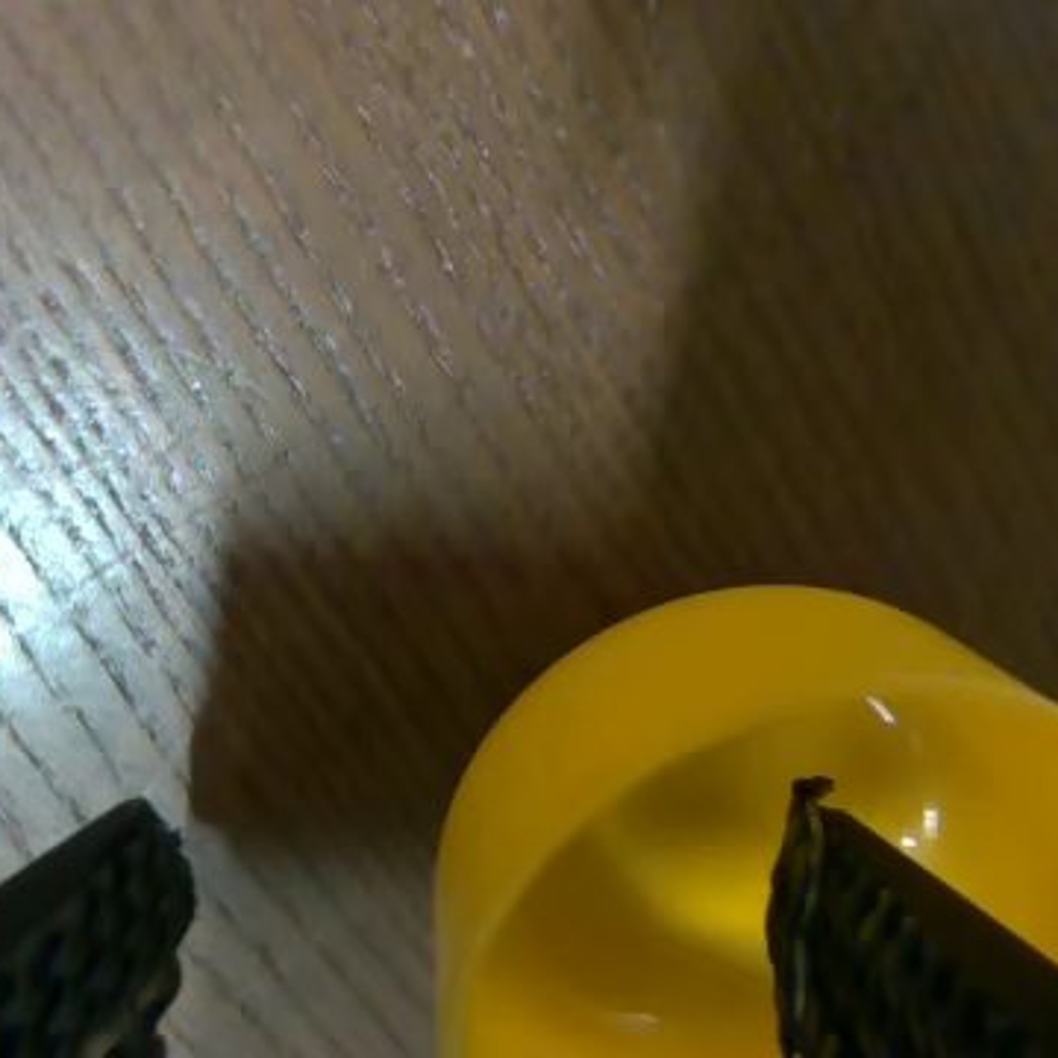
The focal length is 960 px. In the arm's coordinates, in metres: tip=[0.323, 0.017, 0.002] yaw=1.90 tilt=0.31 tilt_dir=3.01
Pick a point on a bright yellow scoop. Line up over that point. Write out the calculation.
Bright yellow scoop: pixel (753, 689)
Spot straight below the gripper: (473, 861)
Gap right in the picture ≈ 0.024 m
Gap up in the picture ≈ 0.020 m
Picture right, in the arm's axes = (cos(yaw), sin(yaw)) = (cos(1.90), sin(1.90)) = (-0.323, 0.946)
Picture up, in the arm's axes = (-sin(yaw), cos(yaw)) = (-0.946, -0.323)
Move = gap right * picture right + gap up * picture up = 0.024 * (-0.323, 0.946) + 0.020 * (-0.946, -0.323) = (-0.027, 0.016) m
Goal = tip + move = (0.323, 0.017) + (-0.027, 0.016) = (0.296, 0.033) m
Distance to move = sqrt((-0.027)^2 + 0.016^2) = 0.031 m
Lined up before moving (within 0.02 m)? 0.031 >= 0.02, so no
